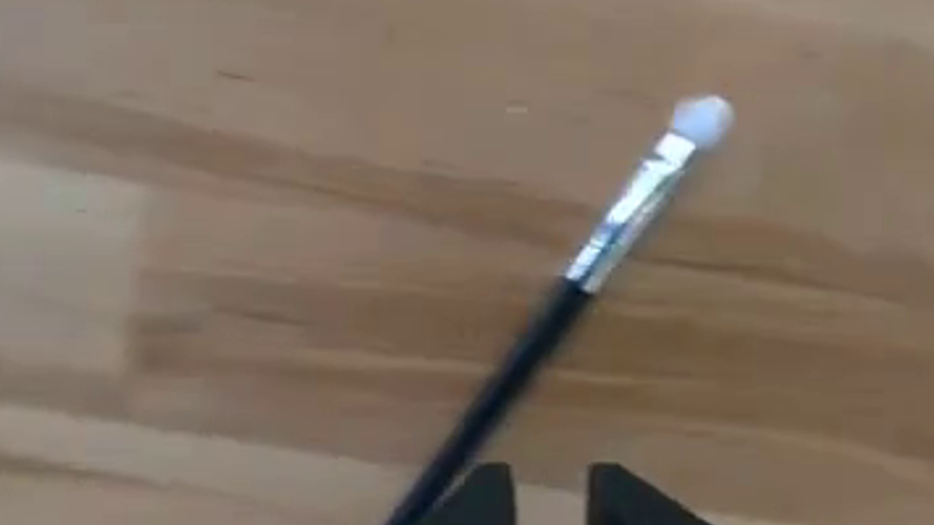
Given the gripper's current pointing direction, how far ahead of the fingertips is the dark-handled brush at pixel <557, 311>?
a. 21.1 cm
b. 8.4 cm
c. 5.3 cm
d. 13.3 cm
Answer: c.
